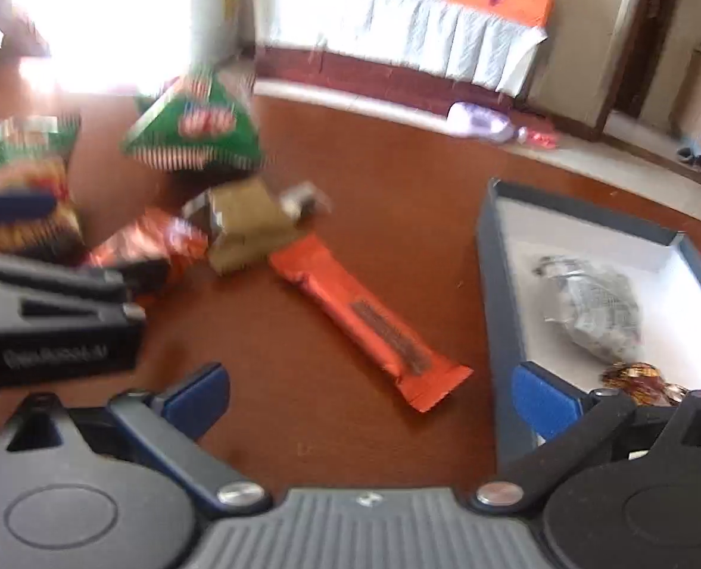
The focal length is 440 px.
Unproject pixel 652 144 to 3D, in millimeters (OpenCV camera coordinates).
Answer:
(1935, -880, 2269)

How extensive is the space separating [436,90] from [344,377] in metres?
1.789

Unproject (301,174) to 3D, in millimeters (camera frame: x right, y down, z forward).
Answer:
(-38, -84, 330)

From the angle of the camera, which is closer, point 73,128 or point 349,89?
point 73,128

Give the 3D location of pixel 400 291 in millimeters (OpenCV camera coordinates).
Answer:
(28, 4, 247)

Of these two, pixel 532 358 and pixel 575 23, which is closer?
pixel 532 358

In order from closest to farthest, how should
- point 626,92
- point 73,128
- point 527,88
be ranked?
1. point 73,128
2. point 527,88
3. point 626,92

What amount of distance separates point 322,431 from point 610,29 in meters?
2.284

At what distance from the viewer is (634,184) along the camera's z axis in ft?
5.474

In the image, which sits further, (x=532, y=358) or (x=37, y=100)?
(x=37, y=100)

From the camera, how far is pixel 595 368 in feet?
0.694

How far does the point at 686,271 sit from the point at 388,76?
1.737 metres

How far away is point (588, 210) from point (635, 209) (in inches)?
6.21

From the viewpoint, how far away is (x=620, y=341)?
0.200 metres

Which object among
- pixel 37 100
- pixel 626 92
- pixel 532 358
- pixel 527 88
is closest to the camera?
pixel 532 358

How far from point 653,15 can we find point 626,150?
5.176 feet

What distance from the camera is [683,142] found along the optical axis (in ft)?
8.206

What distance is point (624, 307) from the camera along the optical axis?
0.210 metres

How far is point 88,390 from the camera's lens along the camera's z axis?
169mm

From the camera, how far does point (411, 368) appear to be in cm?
19.3

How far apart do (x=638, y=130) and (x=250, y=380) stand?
3.210 meters

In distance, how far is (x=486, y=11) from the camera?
1.452m

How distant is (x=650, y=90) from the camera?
2.698 metres
